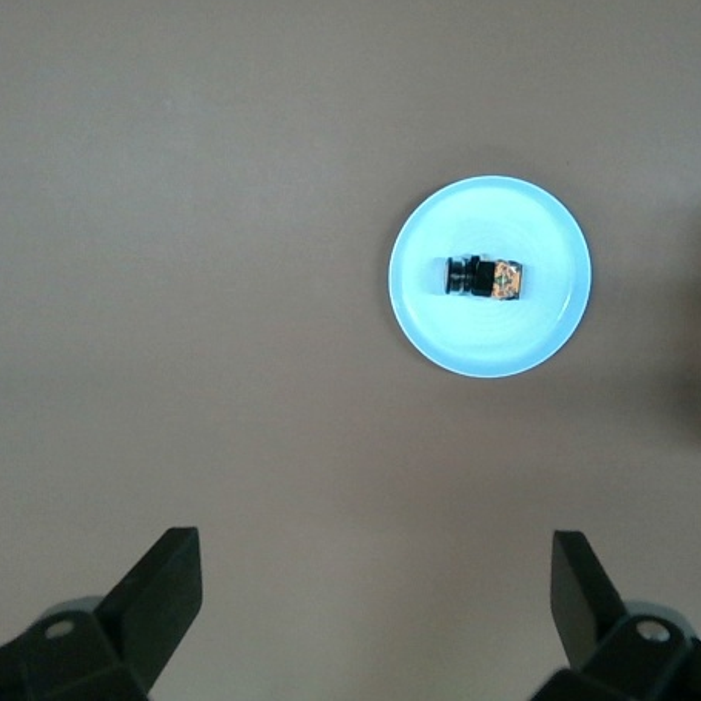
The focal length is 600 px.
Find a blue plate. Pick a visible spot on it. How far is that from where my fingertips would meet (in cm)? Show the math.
Where the fingertips would meet: at (375, 563), depth ≈ 16.4 cm
Blue plate: at (489, 216), depth ≈ 55.4 cm
Forward = object depth − fingertip depth = 55.4 − 16.4 = 39.0 cm
Right of the fingertips ≈ 8.1 cm
Down from the fingertips ≈ -17.5 cm
Distance = √(forward² + right² + down²) = √(39.0² + 8.1² + (-17.5)²) = 43.5 cm
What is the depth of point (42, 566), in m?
0.627
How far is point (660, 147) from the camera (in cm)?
54.7
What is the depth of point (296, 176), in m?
0.554
